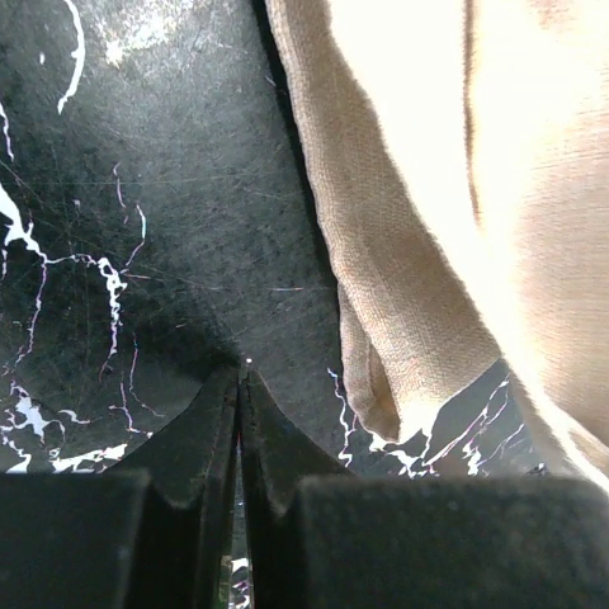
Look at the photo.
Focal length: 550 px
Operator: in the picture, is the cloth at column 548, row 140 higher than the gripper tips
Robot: Yes.
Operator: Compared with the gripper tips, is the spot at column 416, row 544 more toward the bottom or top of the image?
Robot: The spot at column 416, row 544 is nearer the bottom of the image than the gripper tips.
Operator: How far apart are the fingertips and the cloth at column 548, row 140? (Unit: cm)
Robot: I estimate 9.4 centimeters.
